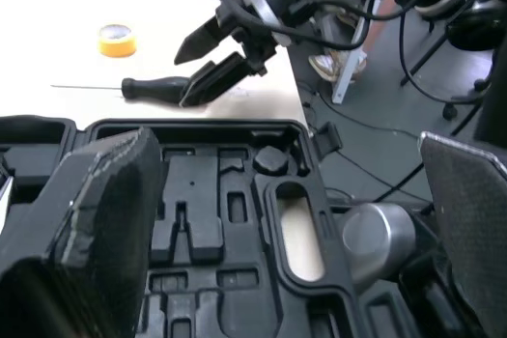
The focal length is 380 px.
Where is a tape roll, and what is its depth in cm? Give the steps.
Location: (117, 39)
Edges: (98, 41), (135, 41)
Size in the image = 135 - 98 = 37 px
Real size ≈ 4.1 cm
Distance = focal length * real size / size in the image = 380 * 4.1 / 37 = 42.1 cm
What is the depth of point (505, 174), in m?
0.067
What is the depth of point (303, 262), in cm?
27.2
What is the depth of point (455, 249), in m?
0.084
